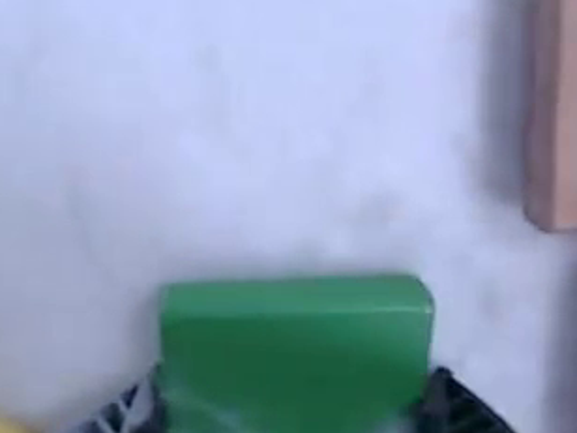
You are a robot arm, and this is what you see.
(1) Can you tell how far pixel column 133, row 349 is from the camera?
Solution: 118 millimetres
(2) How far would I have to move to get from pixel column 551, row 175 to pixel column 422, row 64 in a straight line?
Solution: 20 millimetres
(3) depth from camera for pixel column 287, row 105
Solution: 107 millimetres
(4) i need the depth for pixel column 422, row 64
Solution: 107 millimetres
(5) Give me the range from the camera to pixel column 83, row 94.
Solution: 106 millimetres
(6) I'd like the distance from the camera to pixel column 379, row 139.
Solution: 109 millimetres
